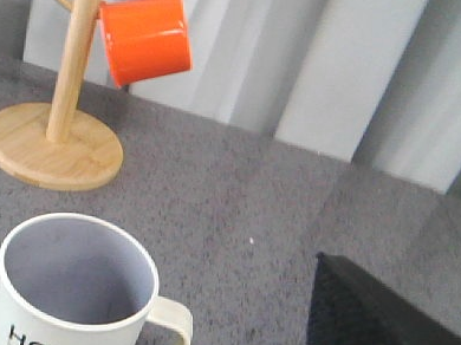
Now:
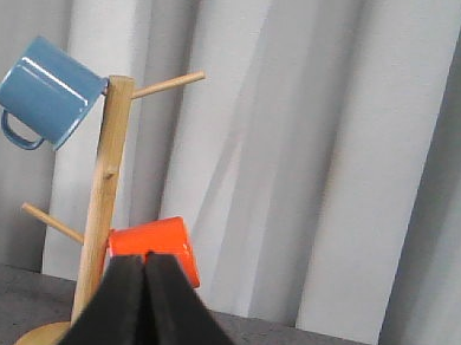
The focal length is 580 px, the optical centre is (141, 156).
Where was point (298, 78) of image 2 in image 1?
out of view
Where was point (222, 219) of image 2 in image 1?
[219, 17]
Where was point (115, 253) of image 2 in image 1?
[105, 26]
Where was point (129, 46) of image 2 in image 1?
out of view
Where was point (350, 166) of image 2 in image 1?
out of view
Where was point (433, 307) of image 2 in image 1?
[413, 128]
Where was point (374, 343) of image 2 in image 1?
[348, 159]
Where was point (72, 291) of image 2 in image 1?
[55, 75]
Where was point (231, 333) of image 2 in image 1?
[211, 134]
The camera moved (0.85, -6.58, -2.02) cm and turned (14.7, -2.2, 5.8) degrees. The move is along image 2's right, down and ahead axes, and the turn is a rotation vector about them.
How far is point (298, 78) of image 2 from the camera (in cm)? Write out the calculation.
Match in image 1: out of view, so can't triangulate
Depth ~ 60.9 cm
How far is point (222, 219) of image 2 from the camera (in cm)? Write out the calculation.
Match in image 1: (219, 17)
Lens distortion: small
Corrected for the turn = (219, 17) rotated by (-14.7, 2.2, -5.8) degrees = (233, 160)
Shift in y = 160 - 219 = -59 px
Pixels from centre = 160 - 156 = 4 px
Depth = (focal length * move down - pixels from centre * move ahead) / shift = (580 * (-6.58) - 4 * (-2.02)) / (-59) = (-3816.4 - (-8.08)) / (-59) = -3808.32 / (-59) = 64.5 cm
